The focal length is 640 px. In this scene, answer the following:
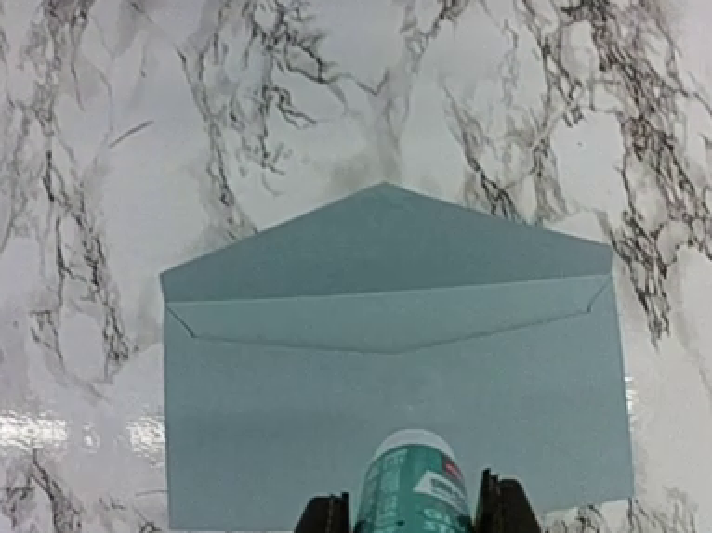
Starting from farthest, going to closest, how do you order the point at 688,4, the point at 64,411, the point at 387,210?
the point at 688,4, the point at 64,411, the point at 387,210

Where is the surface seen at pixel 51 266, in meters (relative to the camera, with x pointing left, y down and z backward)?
(0.161, 0.003, -0.315)

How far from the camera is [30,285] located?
1.026ft

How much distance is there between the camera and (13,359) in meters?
0.305

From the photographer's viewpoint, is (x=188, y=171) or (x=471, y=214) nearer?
(x=471, y=214)

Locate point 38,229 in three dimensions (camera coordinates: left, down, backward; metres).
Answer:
(0.172, -0.017, -0.319)

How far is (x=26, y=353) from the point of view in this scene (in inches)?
12.00

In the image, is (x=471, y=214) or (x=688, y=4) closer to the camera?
(x=471, y=214)

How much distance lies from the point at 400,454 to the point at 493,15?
0.953ft

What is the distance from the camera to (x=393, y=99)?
326mm

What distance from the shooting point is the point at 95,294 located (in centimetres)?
31.0

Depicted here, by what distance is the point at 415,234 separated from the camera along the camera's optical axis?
0.284 metres

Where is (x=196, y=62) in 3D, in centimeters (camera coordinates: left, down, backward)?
(9.0, -11.1, -33.6)

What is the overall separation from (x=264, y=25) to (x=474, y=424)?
0.782 ft

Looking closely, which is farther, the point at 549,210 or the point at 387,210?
the point at 549,210

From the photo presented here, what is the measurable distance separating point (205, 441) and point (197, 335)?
51 millimetres

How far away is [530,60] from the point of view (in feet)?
1.073

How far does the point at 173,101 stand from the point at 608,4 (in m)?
0.255

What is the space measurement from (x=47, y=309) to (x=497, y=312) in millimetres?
227

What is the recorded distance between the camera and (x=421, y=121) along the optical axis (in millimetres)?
322

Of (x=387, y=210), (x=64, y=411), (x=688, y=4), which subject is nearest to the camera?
(x=387, y=210)

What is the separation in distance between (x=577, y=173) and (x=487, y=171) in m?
0.047

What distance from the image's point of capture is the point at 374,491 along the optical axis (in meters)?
0.099
